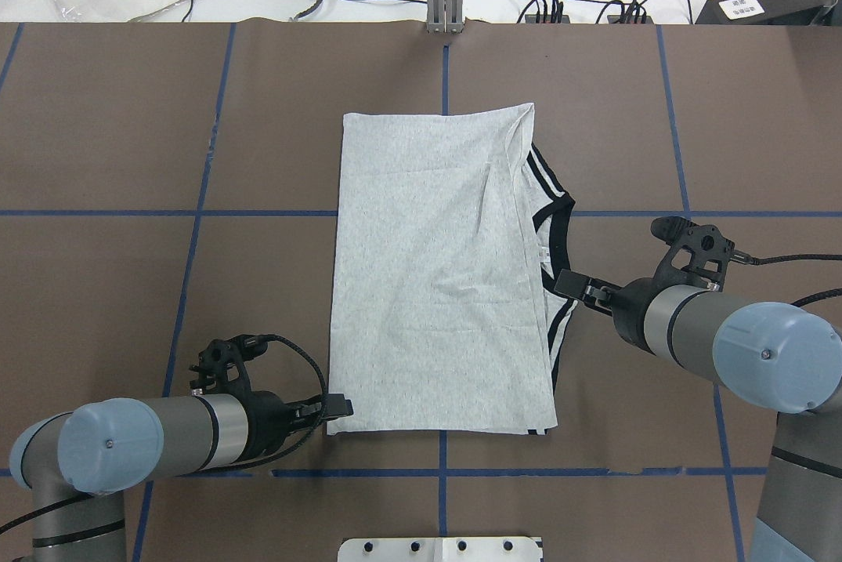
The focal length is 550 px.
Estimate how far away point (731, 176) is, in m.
0.929
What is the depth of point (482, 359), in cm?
80.4
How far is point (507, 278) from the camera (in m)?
0.856
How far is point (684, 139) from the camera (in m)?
0.950
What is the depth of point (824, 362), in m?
0.388
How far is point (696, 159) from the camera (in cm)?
93.7
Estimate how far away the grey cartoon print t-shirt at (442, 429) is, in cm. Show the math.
Edges: (327, 433), (557, 425)
Actual size ≈ 32.1 cm
Apparent size = √((557 − 327)² + (433 − 425)²) = 230 px
Distance = focal length × actual size ÷ apparent size = 550 × 32.1 ÷ 230 = 76.8 cm
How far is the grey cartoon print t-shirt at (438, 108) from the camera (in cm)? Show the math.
Edges: (343, 114), (532, 103)
Actual size ≈ 32.3 cm
Apparent size = √((532 − 343)² + (114 − 103)²) = 189 px
Distance = focal length × actual size ÷ apparent size = 550 × 32.3 ÷ 189 = 94.0 cm
